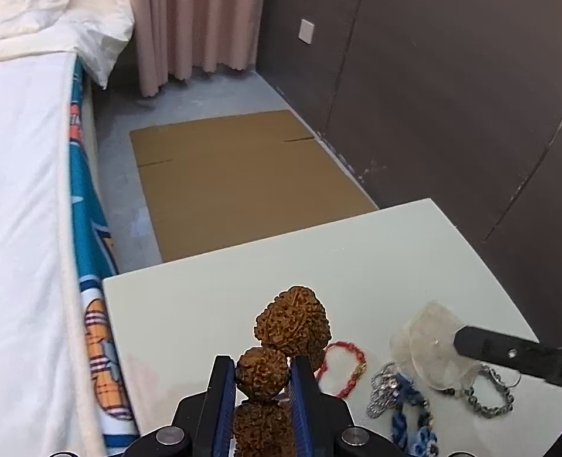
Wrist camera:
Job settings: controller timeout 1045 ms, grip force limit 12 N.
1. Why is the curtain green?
It isn't green; it's pink.
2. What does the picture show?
A gripper holds a brown, rough-textured bead-like object over a white table with bracelets on it, beside a bed and a flat piece of cardboard on the floor.
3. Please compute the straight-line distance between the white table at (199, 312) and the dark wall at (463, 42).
Roughly 0.845 meters in a straight line.
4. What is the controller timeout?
The controller timeout is 1045 ms.
